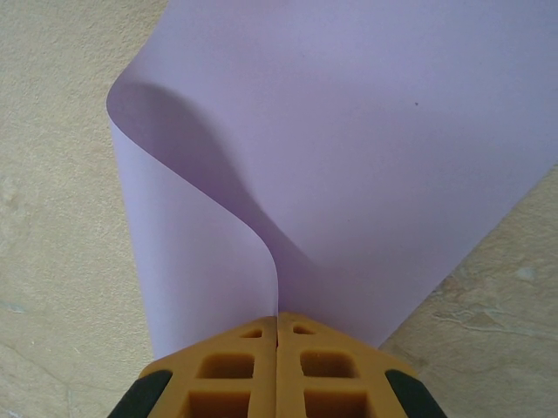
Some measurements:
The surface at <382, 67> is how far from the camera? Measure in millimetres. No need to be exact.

Roughly 78 millimeters

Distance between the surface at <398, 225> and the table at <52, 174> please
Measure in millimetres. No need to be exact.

Roughly 110 millimeters

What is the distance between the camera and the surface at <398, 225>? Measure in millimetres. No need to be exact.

Roughly 82 millimeters

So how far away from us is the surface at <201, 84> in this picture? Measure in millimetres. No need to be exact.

Roughly 92 millimeters

